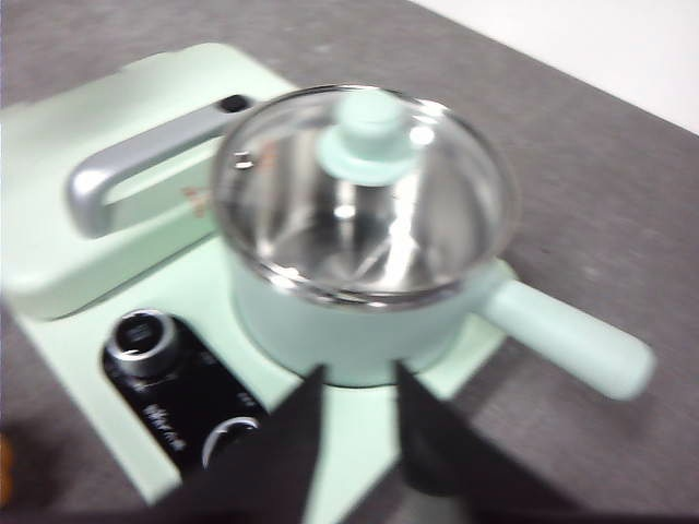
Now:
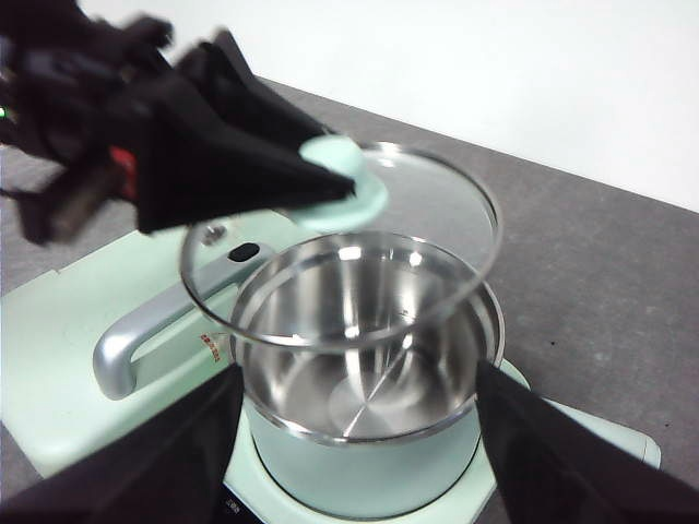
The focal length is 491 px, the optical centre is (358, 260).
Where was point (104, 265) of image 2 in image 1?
[79, 102]
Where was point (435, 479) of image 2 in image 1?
[418, 356]
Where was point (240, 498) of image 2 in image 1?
[216, 352]
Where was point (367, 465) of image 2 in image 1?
[355, 330]
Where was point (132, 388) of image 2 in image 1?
[106, 229]
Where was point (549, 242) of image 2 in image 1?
[558, 153]
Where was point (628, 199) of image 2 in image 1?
[645, 120]
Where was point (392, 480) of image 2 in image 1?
[377, 350]
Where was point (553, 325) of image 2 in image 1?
[549, 235]
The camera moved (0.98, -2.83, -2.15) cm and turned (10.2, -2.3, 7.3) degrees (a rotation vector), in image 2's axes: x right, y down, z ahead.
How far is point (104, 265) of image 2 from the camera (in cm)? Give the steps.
Match in image 1: (79, 102)
Lens distortion: small
With the camera's turn undone = (79, 102) rotated by (-10.2, 2.3, -7.3) degrees = (102, 229)
Parallax in y = 229 - 265 = -36 px
Pixels from centre = 229 - 260 = -31 px
Depth = (focal length × move down - pixels from centre × move ahead) / parallax = (491 × (-2.83) - (-31) × (-2.15)) / (-36) = (-1389.53 - 66.65) / (-36) = -1456.18 / (-36) = 40.4 cm
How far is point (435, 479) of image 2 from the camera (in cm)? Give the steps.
Match in image 1: (418, 356)
Lens distortion: small
With the camera's turn undone = (418, 356) rotated by (-10.2, 2.3, -7.3) degrees = (460, 441)
Parallax in y = 441 - 479 = -38 px
Pixels from centre = 441 - 260 = 181 px
Depth = (focal length × move down - pixels from centre × move ahead) / parallax = (491 × (-2.83) - 181 × (-2.15)) / (-38) = (-1389.53 - (-389.15)) / (-38) = -1000.38 / (-38) = 26.3 cm
